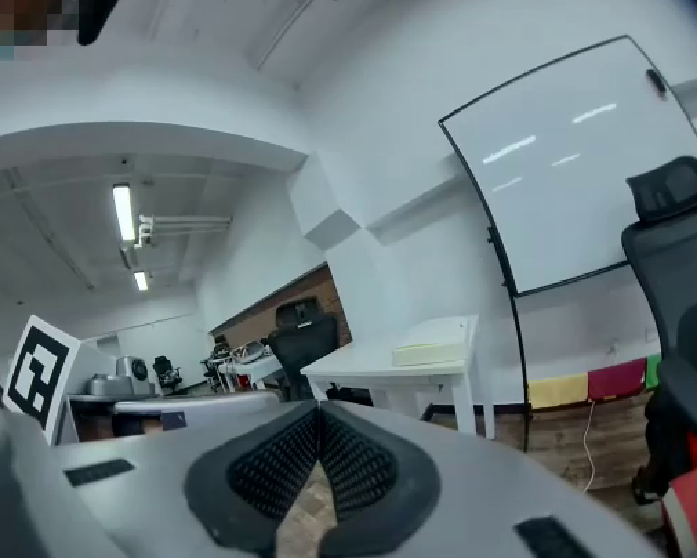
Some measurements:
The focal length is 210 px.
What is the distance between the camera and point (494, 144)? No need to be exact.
75 centimetres
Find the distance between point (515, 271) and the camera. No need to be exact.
78 centimetres
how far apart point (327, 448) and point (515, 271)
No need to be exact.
100 centimetres
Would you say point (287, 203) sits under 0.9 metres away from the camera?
nope
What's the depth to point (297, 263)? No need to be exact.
195 centimetres
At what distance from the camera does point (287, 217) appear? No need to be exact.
197 centimetres
